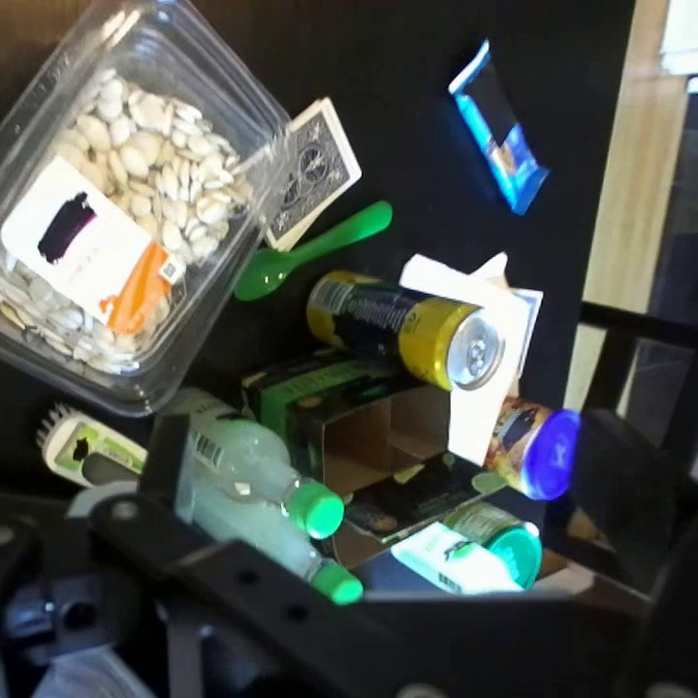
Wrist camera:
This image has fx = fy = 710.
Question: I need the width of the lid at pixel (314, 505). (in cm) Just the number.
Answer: 3.1

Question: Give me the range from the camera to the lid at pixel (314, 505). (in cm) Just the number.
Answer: 38.4

